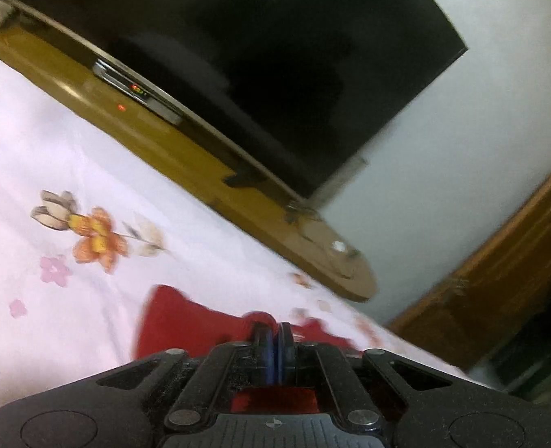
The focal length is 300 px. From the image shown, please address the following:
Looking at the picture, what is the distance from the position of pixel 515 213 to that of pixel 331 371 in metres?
1.640

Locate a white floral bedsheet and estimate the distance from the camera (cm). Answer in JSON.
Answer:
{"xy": [30, 146], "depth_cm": 15.1}

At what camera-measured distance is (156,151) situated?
1.820ft

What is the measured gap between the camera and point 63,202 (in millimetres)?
150

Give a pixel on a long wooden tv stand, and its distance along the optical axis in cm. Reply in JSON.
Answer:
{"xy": [201, 167], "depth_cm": 63.6}

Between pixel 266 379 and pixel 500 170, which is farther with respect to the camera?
pixel 500 170

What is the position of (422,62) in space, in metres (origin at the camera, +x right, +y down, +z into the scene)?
(0.375, -0.428, 0.645)

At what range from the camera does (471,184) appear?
3.818 feet

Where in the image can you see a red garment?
[189, 329]

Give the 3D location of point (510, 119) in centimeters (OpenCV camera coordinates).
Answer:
(106.1, -51.1, 102.2)

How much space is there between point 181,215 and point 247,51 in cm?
51.4

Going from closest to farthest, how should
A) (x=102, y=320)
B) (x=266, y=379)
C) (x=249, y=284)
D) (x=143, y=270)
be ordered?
(x=266, y=379) < (x=102, y=320) < (x=143, y=270) < (x=249, y=284)

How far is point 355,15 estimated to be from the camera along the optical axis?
1.887 feet

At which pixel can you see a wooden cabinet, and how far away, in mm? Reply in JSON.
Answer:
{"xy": [510, 268], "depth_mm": 1253}

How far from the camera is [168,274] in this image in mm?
182

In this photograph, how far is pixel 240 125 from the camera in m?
0.685

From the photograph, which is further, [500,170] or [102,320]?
[500,170]

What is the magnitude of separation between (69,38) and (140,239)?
2.287 feet

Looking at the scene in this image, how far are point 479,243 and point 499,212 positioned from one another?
20.2 centimetres

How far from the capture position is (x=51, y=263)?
0.118 m

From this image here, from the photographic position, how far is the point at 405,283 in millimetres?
1386
